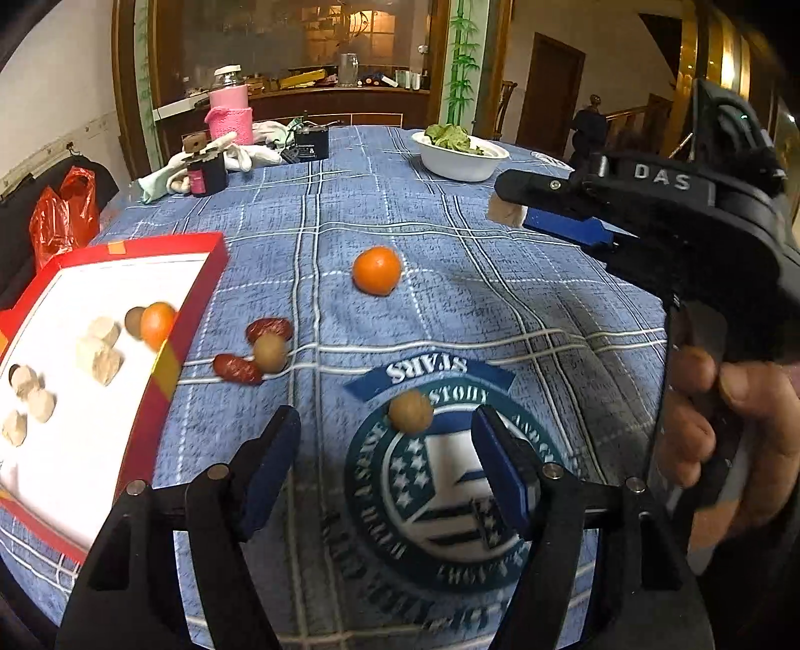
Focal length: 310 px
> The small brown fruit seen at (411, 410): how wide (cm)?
2.2 centimeters
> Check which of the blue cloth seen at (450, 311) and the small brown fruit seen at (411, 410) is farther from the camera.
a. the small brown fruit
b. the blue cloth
b
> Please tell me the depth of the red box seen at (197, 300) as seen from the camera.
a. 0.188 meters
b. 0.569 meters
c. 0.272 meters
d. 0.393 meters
a
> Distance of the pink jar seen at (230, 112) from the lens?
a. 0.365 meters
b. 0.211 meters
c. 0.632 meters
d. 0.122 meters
a
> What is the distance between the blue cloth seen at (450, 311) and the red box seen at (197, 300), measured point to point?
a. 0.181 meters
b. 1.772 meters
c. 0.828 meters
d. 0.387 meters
a
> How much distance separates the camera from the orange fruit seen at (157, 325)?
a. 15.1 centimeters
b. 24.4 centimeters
a
